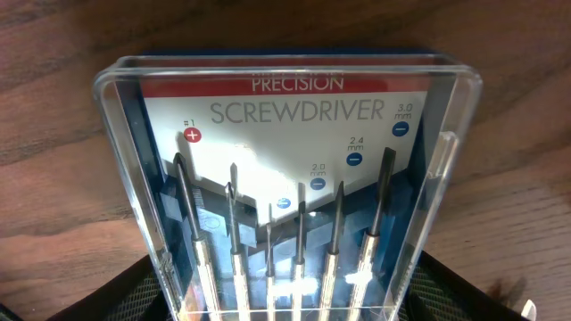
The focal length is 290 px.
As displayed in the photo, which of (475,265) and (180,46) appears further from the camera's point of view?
(475,265)

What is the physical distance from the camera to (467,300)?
0.06m

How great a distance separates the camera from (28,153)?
76 mm

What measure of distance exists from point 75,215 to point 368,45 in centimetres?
9.6

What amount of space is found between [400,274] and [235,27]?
7.6 cm

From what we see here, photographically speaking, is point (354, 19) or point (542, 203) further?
point (542, 203)

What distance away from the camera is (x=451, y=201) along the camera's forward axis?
8.9 cm

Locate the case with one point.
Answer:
[285, 152]

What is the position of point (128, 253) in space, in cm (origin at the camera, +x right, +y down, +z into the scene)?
(-5.2, 3.2, 9.7)

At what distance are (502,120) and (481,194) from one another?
0.083 feet

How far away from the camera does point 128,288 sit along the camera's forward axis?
0.211 feet

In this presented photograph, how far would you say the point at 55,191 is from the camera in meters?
0.08

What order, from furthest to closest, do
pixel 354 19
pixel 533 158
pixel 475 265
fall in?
pixel 475 265, pixel 533 158, pixel 354 19

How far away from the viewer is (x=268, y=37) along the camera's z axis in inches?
2.46

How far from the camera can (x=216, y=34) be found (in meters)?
0.06

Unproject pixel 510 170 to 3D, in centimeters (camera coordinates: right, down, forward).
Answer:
(6.7, 0.3, 8.4)

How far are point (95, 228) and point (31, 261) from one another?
0.03 m

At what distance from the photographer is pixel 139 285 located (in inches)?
2.61
